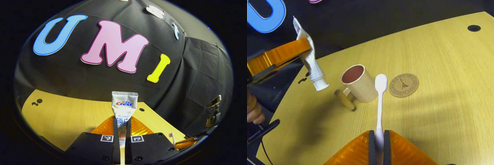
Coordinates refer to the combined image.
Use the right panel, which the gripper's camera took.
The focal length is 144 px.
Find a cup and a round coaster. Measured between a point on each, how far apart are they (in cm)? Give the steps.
Cup: at (358, 82), depth: about 35.8 cm
Round coaster: at (403, 84), depth: about 40.3 cm
Gap across the image: about 12.2 cm
Depth gap = 40.3 - 35.8 = 4.5 cm
Distance = sqrt(gap across the image^2 + depth gap^2) = sqrt(12.2^2 + 4.5^2) = 13.0 cm
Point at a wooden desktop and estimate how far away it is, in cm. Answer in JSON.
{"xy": [468, 92], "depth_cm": 28.8}
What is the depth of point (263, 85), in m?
0.90
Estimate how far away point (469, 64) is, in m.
0.35
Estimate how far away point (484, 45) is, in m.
0.36
